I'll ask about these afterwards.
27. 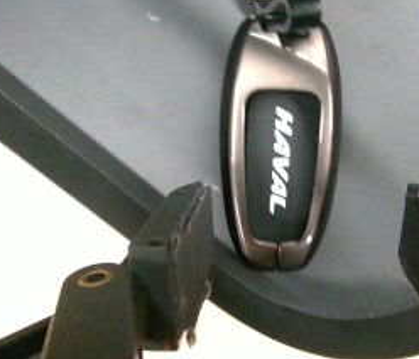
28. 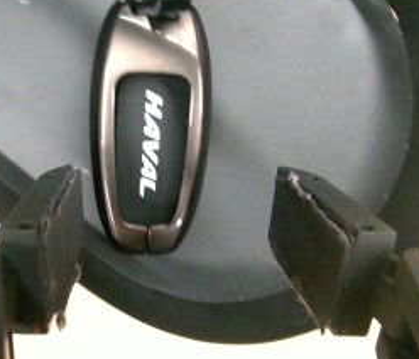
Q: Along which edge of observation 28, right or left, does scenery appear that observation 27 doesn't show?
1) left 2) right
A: 2) right
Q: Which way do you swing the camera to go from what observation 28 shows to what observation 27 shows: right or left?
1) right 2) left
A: 2) left
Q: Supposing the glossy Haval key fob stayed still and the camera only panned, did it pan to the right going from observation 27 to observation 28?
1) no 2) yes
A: 2) yes
